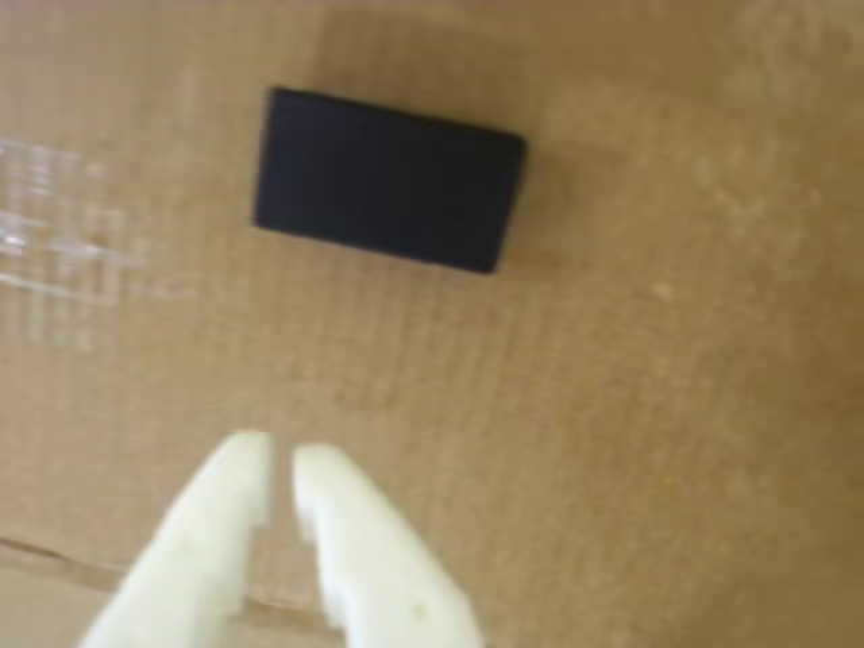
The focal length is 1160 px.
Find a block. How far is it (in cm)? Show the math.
Location: (389, 180)
Endpoints: (260, 155), (512, 206)
Span in pixels = √((512 - 260)² + (206 - 155)²) = 257 px
Physical span ≈ 3.5 cm
Depth = focal length · physical span / span in pixels = 1160 · 3.5 / 257 = 15.8 cm
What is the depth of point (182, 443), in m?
0.188
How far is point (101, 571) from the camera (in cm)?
19.6
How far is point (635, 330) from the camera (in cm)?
17.8
